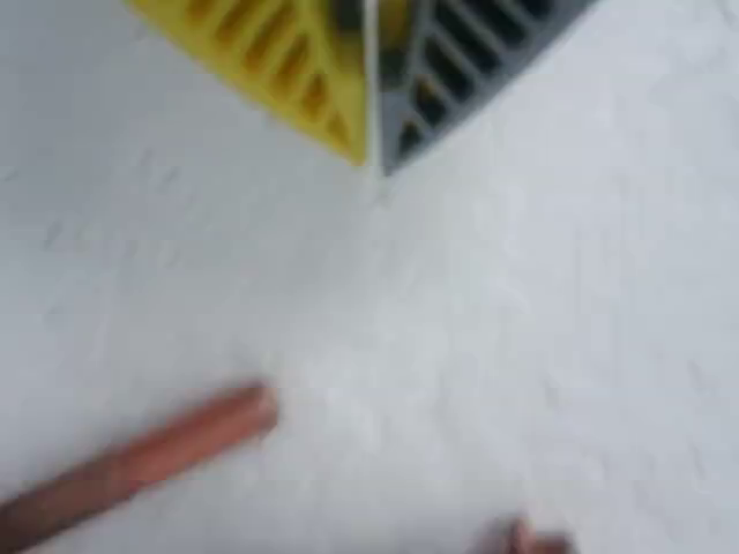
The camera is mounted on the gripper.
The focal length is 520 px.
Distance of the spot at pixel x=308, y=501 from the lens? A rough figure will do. 17 centimetres
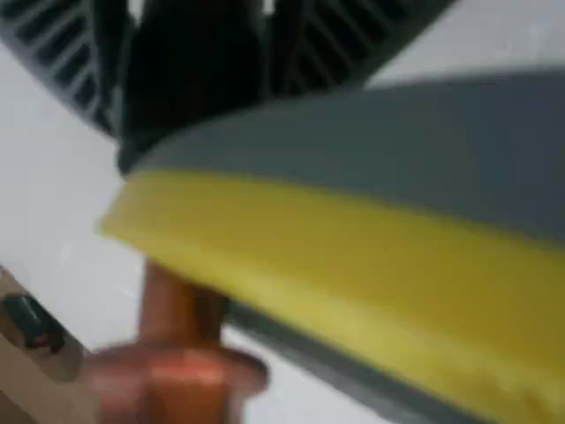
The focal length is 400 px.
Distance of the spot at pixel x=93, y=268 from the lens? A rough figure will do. 25 centimetres
